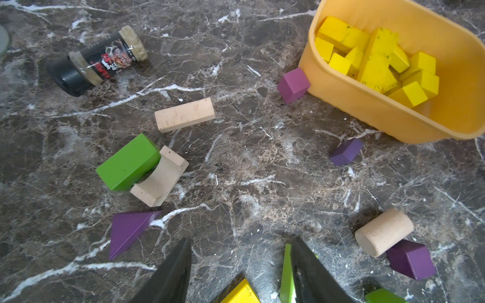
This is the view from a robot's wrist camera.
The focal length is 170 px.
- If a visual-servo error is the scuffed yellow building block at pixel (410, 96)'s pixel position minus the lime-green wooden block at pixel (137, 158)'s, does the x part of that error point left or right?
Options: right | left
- right
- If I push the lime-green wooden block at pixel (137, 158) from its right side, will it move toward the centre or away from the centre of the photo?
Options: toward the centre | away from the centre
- away from the centre
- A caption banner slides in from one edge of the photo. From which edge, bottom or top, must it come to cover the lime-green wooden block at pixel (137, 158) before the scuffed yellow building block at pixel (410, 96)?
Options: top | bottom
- bottom
